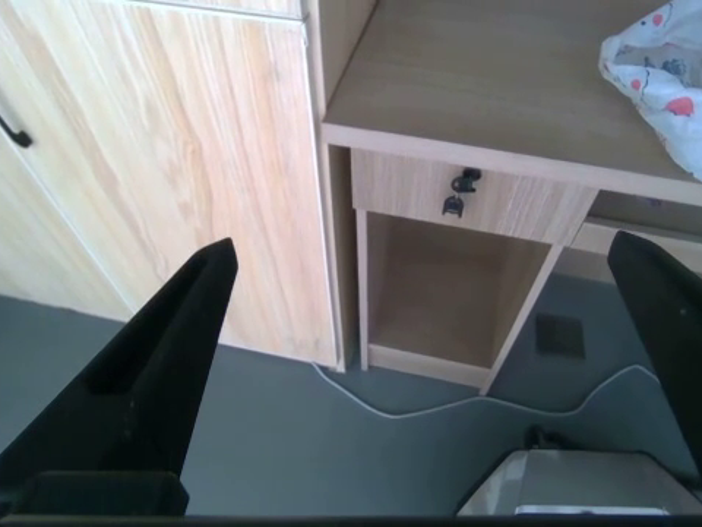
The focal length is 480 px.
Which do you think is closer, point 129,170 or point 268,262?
point 129,170

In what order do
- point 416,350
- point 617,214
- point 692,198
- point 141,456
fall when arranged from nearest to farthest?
point 141,456 < point 692,198 < point 617,214 < point 416,350

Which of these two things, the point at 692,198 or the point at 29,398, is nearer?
the point at 692,198

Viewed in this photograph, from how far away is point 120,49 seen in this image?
0.530 m

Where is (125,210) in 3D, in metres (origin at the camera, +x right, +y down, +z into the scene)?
(-0.344, -0.081, 0.752)

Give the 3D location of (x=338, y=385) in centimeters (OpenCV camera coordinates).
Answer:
(-2.8, 27.8, 108.6)

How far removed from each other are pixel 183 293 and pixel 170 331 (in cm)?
1.2

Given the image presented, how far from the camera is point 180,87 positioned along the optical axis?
550mm

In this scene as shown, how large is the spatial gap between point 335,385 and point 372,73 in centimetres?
70.7

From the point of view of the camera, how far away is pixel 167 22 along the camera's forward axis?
19.46 inches

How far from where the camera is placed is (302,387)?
3.559ft

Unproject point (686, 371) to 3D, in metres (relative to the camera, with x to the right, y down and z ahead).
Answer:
(0.072, 0.023, 0.099)

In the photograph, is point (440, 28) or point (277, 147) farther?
point (440, 28)

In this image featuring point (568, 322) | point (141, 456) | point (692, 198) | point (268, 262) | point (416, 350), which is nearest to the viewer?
point (141, 456)

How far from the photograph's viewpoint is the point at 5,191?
31.12 inches

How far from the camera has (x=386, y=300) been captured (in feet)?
3.513

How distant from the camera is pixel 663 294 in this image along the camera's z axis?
0.109 m

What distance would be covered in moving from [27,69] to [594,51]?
2.343 feet

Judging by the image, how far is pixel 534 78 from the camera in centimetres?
60.1

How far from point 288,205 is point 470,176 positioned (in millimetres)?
249

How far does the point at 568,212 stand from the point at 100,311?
0.954 meters

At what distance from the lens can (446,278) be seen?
1.108 meters

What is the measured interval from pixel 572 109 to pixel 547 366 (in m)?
0.714
